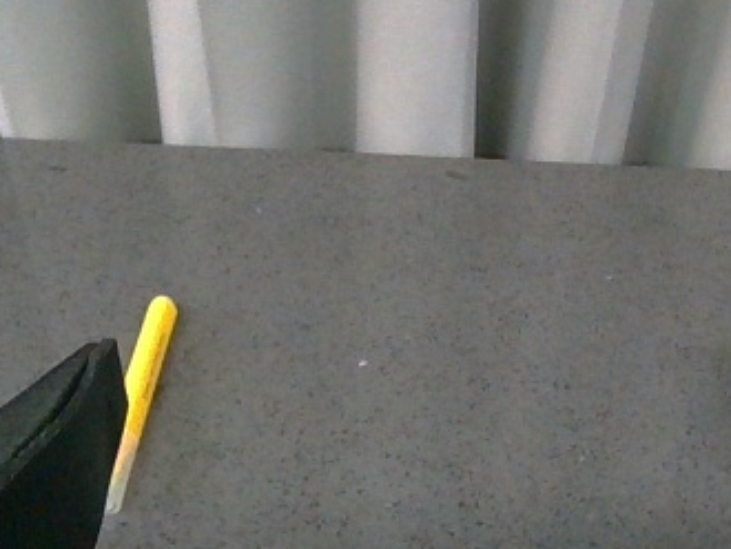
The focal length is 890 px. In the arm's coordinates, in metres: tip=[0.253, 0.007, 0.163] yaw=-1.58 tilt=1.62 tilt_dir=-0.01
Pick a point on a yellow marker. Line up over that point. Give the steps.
Yellow marker: pixel (145, 361)
Spot straight below the gripper: below the image
Gap right in the image ~ -0.128 m
Gap up in the image ~ 0.278 m
Image right, in the arm's axes = (cos(yaw), sin(yaw)) = (cos(-1.58), sin(-1.58)) = (-0.009, -1.000)
Image up, in the arm's axes = (-sin(yaw), cos(yaw)) = (1.000, -0.009)
Move = gap right * image right + gap up * image up = -0.128 * (-0.009, -1.000) + 0.278 * (1.000, -0.009) = (0.279, 0.125) m
New position = tip + move = (0.253, 0.007) + (0.279, 0.125) = (0.532, 0.132) m
Length of the move = sqrt(0.279**2 + 0.125**2) = 0.306 m
Already lined up (within 0.02 m)? 0.306 >= 0.02, so no
